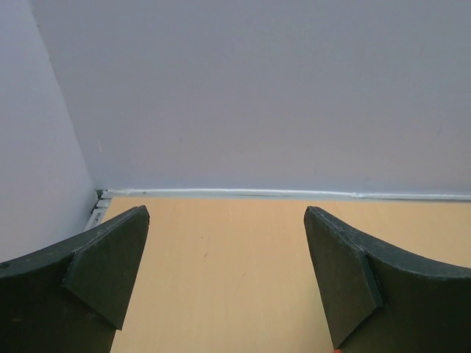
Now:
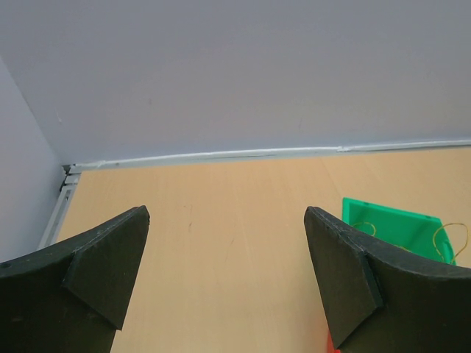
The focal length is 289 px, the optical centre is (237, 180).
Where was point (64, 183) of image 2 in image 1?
[95, 206]
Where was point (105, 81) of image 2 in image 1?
[144, 120]
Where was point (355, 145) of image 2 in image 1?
[369, 192]
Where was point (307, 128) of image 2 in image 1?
[322, 173]
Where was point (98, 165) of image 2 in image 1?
[127, 193]
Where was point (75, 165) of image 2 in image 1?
[107, 190]
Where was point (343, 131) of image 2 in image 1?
[357, 178]
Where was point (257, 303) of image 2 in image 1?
[263, 337]
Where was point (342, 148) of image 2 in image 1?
[356, 195]
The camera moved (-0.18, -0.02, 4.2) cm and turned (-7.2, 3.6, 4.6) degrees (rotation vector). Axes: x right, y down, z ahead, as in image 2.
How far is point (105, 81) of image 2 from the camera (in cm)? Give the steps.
Same point in image 1: (144, 120)
Lens distortion: small
With the camera's turn undone = (144, 120) rotated by (7.2, -3.6, -4.6) degrees = (114, 88)
Disparity in x = 114 - 105 = 9 px, too small to triangulate
Depth: about 49.8 cm
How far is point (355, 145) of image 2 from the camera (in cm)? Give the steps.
Same point in image 1: (369, 192)
Lens distortion: small
With the camera's turn undone = (369, 192) rotated by (7.2, -3.6, -4.6) degrees = (347, 146)
Disparity in x = 347 - 355 = -8 px, too small to triangulate
Depth: about 67.0 cm
